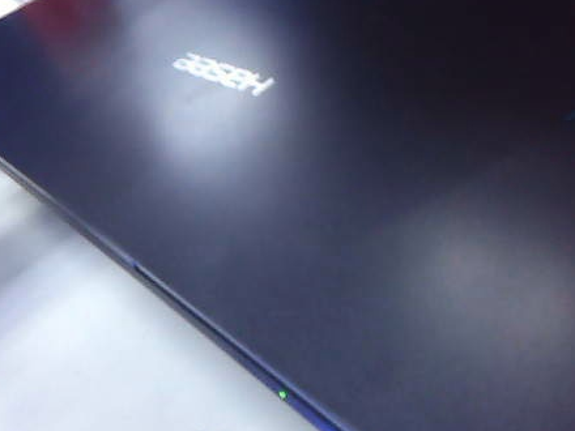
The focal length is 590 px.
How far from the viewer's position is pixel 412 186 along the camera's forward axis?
157 millimetres

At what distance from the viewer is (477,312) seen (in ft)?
0.409

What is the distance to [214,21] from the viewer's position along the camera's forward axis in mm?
258

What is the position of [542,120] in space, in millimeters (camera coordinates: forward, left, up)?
(166, -70, 26)

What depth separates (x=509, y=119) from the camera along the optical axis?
17.0cm

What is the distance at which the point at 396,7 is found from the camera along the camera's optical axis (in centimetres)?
23.1

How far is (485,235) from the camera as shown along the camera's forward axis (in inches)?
5.49

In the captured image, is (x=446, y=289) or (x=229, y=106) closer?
(x=446, y=289)

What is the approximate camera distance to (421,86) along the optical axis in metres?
0.189

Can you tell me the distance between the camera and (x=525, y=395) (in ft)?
0.361

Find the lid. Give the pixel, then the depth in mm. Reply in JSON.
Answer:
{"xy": [390, 161], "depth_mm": 166}

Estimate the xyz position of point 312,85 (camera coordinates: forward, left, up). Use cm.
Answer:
(20.1, -0.9, 4.4)

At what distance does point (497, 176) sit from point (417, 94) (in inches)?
1.77

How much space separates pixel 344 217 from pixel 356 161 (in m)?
0.023

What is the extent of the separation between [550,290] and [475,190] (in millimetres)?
35

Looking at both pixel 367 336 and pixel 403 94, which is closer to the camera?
pixel 367 336
